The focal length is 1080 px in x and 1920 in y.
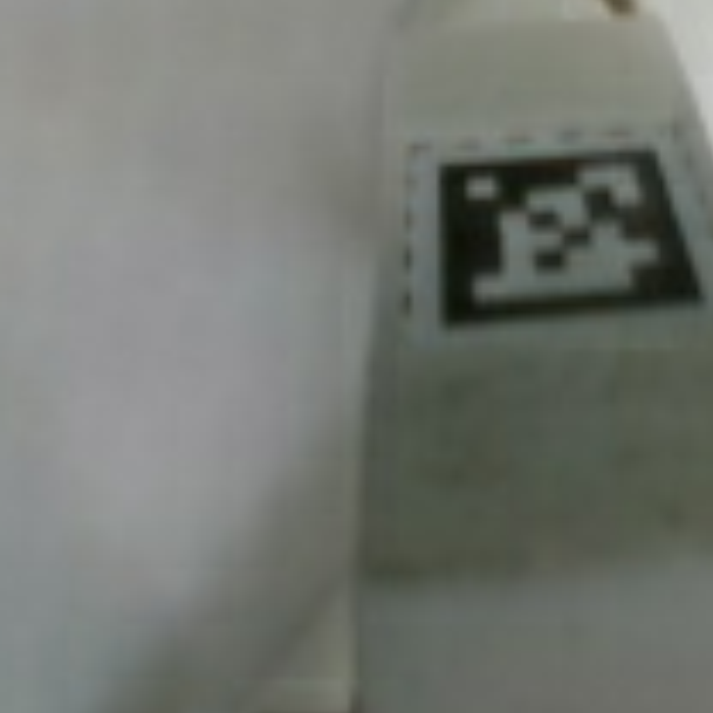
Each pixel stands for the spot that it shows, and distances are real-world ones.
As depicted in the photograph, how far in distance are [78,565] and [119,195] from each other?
0.109ft

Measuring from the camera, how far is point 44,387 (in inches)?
6.41

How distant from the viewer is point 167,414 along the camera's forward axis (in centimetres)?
16.3

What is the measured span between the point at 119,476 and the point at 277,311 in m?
0.027

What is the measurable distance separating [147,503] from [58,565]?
14 mm

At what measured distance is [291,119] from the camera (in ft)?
0.499

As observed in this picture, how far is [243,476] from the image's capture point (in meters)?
0.164

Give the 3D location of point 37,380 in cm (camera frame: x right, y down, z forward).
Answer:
(-4.4, 0.2, 16.3)

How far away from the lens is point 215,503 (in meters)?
0.165

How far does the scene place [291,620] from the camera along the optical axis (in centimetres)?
16.8

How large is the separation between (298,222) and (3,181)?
39 mm

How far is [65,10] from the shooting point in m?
0.150

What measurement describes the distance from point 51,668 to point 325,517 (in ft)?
0.140

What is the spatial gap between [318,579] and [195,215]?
0.036 m

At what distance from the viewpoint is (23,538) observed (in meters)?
0.168

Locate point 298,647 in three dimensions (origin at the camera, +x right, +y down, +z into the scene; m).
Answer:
(-0.008, 0.025, 0.168)

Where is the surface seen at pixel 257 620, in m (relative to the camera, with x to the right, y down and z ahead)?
(-0.015, 0.022, 0.169)

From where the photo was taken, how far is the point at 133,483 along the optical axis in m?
0.165
